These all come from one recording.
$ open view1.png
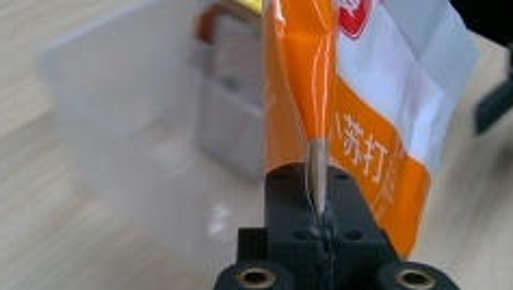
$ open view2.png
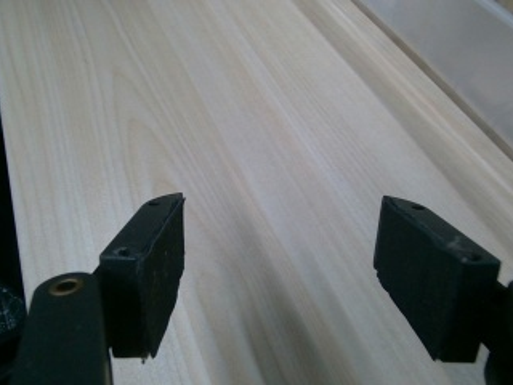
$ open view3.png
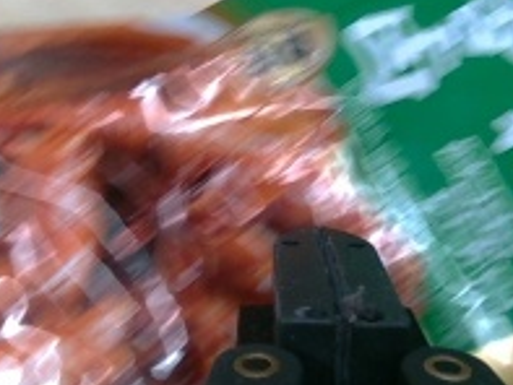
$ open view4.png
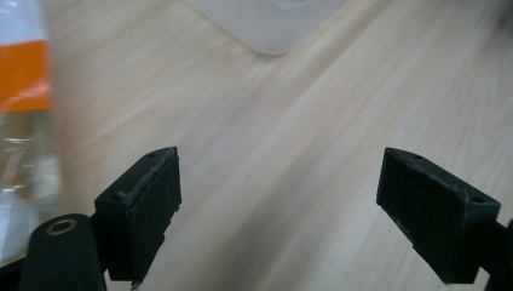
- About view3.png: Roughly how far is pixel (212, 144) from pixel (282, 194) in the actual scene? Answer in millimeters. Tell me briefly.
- The 3D distance between pixel (212, 144) and pixel (282, 194) comes to 19 millimetres.
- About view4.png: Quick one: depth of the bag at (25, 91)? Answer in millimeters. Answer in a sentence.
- By my estimate, the bag at (25, 91) is 122 millimetres from the camera.
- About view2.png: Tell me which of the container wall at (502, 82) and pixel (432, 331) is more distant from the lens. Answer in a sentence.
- Depth comparison of the container wall at (502, 82) and pixel (432, 331): the farther is the container wall at (502, 82).
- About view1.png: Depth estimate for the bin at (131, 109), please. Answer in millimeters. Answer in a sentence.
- The camera is separated from the bin at (131, 109) by 335 millimetres.
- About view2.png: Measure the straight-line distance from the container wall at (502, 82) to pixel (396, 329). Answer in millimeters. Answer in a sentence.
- The segment joining the container wall at (502, 82) and pixel (396, 329) has a length of 107 millimetres.
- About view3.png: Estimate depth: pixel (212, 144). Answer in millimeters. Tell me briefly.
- Looking through the camera, pixel (212, 144) is about 123 millimetres away.
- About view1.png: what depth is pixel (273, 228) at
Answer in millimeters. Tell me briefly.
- Along the camera's viewing axis, pixel (273, 228) is 83 millimetres out.
